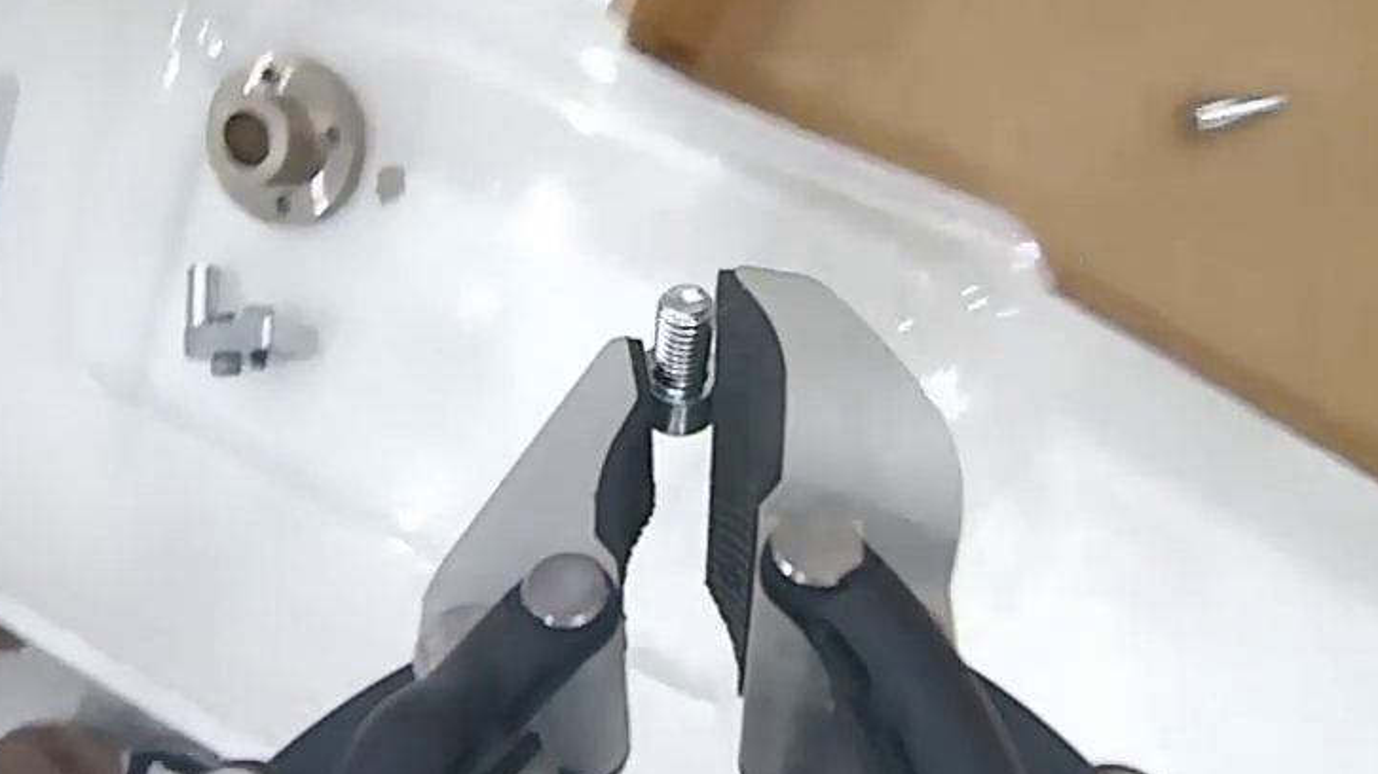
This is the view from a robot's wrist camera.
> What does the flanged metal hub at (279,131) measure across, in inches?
about 2 inches
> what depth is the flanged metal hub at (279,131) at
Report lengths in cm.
about 29 centimetres
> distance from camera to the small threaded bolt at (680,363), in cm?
about 13 centimetres
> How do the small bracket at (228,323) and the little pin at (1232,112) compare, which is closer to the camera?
the little pin
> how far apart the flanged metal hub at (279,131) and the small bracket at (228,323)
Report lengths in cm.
about 7 centimetres
